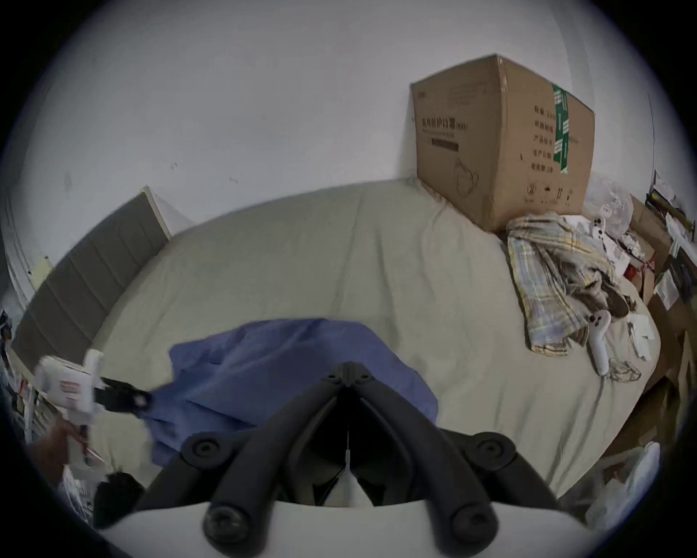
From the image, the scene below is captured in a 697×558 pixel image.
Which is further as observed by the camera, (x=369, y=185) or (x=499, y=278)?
(x=369, y=185)

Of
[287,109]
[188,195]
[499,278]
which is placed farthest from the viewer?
[188,195]

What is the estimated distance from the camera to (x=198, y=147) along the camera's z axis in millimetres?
705

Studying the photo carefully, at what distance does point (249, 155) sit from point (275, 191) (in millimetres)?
227

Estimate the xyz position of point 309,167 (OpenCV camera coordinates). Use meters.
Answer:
(-0.184, -0.529, 0.872)

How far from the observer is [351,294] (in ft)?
1.24

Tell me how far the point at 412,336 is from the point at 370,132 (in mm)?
903

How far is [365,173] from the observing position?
91.3 cm

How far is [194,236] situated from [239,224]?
30.2cm

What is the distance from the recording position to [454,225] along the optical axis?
20.52 inches

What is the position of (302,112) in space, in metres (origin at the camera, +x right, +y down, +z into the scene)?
(-0.202, -0.734, 0.697)

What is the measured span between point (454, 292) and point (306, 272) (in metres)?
0.30

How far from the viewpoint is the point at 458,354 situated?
0.26 meters

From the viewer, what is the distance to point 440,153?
641 mm

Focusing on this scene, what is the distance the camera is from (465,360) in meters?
0.25

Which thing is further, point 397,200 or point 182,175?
point 182,175

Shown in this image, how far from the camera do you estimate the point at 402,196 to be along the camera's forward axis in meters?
0.72

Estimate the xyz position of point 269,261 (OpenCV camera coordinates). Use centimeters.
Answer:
(-20.2, -4.7, 50.2)

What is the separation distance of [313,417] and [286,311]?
317 mm

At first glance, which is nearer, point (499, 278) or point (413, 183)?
point (499, 278)

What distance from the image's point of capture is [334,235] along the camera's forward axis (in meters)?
0.55

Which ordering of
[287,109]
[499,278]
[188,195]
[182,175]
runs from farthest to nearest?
[188,195] > [182,175] > [287,109] > [499,278]

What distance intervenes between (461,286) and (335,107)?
0.88 m
